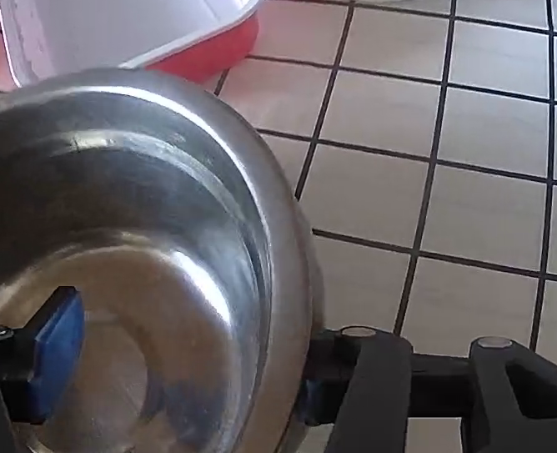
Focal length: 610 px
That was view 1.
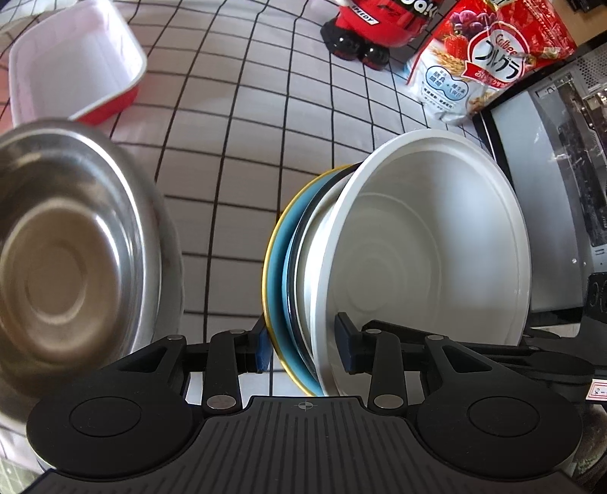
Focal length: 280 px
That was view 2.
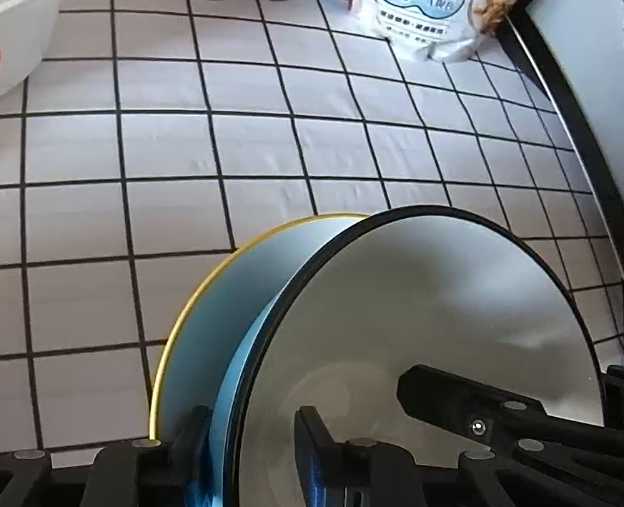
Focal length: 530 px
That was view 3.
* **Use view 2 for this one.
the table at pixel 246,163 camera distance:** 8.4 inches
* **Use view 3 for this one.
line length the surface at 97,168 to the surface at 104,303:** 2.6 inches
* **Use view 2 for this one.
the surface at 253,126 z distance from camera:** 8.7 inches
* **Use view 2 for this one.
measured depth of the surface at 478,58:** 8.8 inches
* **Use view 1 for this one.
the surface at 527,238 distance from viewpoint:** 8.5 inches
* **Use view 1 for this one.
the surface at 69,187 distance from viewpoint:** 6.5 inches
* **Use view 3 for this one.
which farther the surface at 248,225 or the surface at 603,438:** the surface at 248,225
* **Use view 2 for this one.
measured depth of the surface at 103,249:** 5.9 inches
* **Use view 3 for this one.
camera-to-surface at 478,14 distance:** 12.9 inches
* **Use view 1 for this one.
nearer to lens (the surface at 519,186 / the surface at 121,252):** the surface at 121,252
